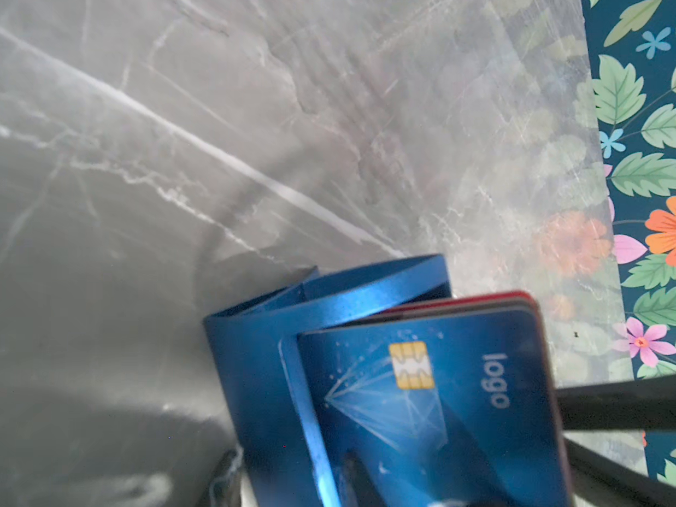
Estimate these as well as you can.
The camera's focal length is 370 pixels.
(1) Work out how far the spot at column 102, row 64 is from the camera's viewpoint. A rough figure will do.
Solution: That's 0.08 meters.
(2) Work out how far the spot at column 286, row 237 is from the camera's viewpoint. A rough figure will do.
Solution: That's 0.11 meters.
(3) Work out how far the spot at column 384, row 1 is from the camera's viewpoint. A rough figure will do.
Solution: That's 0.16 meters.
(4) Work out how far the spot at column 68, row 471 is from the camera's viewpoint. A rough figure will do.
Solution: That's 0.07 meters.
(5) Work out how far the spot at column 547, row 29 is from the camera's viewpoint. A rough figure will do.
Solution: That's 0.33 meters.
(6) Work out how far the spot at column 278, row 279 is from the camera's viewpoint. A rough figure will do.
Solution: That's 0.11 meters.
